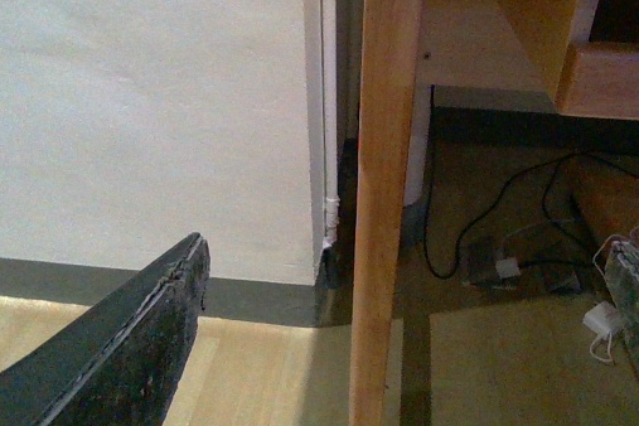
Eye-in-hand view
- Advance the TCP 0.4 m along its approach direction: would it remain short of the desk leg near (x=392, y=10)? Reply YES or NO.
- NO.
